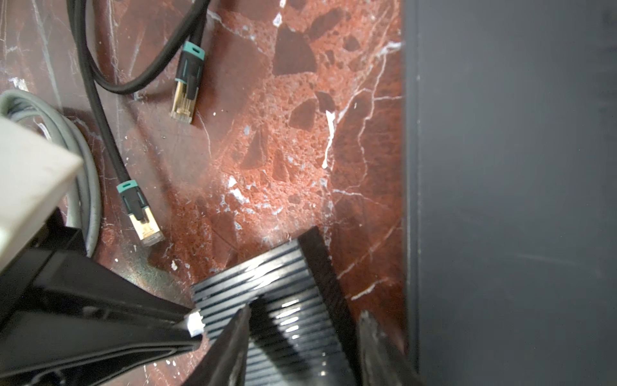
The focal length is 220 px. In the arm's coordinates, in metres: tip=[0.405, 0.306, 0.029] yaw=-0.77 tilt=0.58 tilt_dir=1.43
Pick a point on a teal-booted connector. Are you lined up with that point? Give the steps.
Teal-booted connector: at (138, 208)
Going straight down, the gripper lands at: (298, 319)
Gap right in the image ≈ -0.110 m
Gap up in the image ≈ 0.043 m
Image right, in the arm's axes = (cos(yaw), sin(yaw)) = (cos(-0.77), sin(-0.77)) = (0.718, -0.696)
Image up, in the arm's axes = (-sin(yaw), cos(yaw)) = (0.696, 0.718)
Move = gap right * image right + gap up * image up = -0.110 * (0.718, -0.696) + 0.043 * (0.696, 0.718) = (-0.049, 0.107) m
Goal = tip + move = (0.405, 0.306) + (-0.049, 0.107) = (0.356, 0.413) m
Length of the move = sqrt((-0.049)^2 + 0.107^2) = 0.118 m
Lined up (within 0.02 m)? 0.118 >= 0.02, so no
